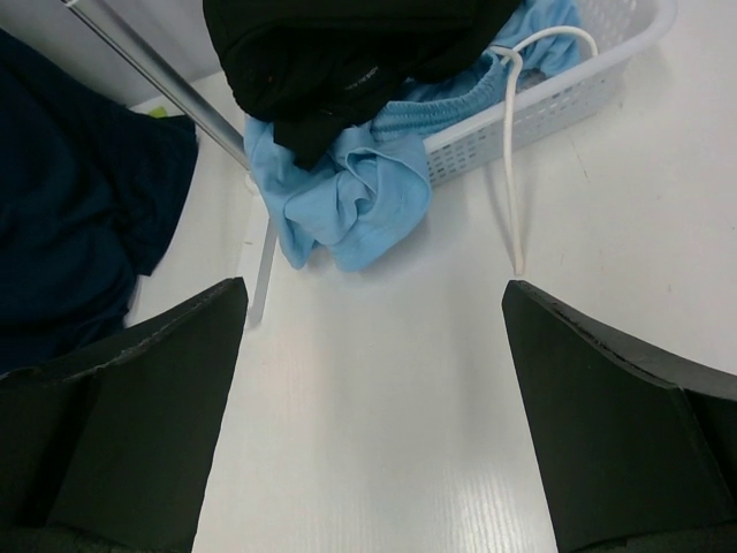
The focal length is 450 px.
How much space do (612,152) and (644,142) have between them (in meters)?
0.028

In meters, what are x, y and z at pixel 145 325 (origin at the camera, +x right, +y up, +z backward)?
(-0.053, -0.018, -0.104)

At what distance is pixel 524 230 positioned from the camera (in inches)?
16.14

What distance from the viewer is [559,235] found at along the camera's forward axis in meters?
0.396

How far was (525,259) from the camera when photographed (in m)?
0.397

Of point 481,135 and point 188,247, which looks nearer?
point 481,135

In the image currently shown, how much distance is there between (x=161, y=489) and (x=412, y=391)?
29.9 centimetres

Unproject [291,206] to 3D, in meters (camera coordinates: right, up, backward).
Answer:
(-0.067, 0.035, -0.369)

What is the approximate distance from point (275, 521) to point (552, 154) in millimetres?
409

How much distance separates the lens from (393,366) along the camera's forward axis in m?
0.393

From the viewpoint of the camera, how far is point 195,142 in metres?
0.644

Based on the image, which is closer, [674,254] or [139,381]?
[139,381]

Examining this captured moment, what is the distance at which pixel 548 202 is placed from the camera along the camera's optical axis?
414 mm

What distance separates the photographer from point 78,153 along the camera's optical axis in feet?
1.854

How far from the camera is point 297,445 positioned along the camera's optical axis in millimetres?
389

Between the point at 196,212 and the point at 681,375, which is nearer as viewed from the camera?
the point at 681,375
